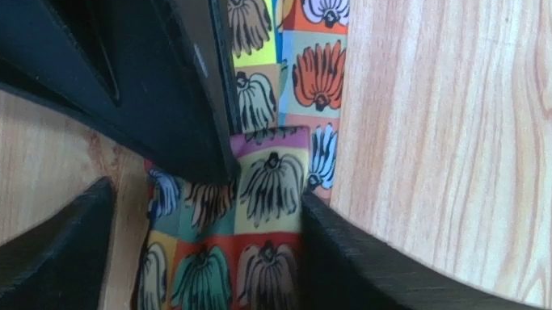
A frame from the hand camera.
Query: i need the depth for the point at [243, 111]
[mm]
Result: Around 144mm.
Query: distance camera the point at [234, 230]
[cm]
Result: Around 12.9cm.
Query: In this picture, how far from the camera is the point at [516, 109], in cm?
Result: Around 16.4cm.
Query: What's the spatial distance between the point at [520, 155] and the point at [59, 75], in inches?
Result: Around 5.2in.
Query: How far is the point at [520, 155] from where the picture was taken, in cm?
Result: Around 16.5cm.
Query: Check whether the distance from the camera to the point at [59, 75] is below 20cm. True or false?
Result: True.
